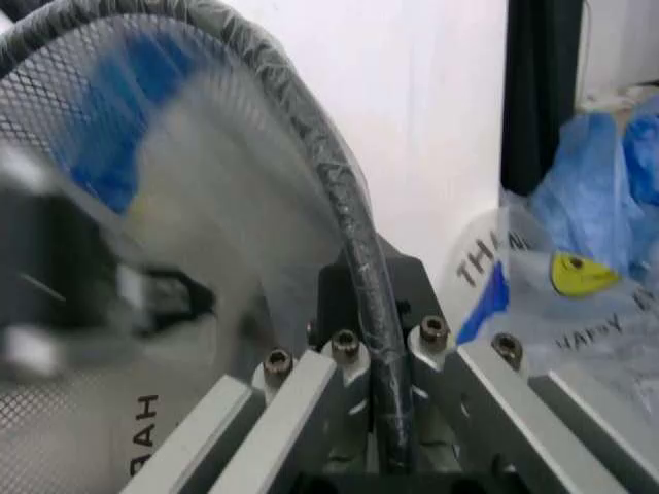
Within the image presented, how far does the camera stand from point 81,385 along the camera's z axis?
181mm

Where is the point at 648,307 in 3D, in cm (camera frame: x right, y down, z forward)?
(32.0, 4.2, 32.8)

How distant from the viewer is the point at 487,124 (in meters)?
0.411

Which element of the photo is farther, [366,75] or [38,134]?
[366,75]

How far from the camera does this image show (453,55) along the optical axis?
1.259ft

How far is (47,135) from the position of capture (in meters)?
0.151

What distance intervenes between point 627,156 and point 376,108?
49.8cm

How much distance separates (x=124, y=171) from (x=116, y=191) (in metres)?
0.011

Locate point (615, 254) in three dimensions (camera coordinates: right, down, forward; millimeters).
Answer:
(473, 5, 541)

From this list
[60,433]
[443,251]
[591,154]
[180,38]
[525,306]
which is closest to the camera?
[180,38]

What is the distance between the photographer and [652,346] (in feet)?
1.035

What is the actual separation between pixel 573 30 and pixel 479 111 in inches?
26.61

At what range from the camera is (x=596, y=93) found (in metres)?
2.148

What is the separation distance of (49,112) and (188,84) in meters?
0.064

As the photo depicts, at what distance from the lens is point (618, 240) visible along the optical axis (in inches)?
21.28

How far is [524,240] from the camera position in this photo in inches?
16.35

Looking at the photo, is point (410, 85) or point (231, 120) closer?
point (231, 120)

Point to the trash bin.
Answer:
(340, 206)
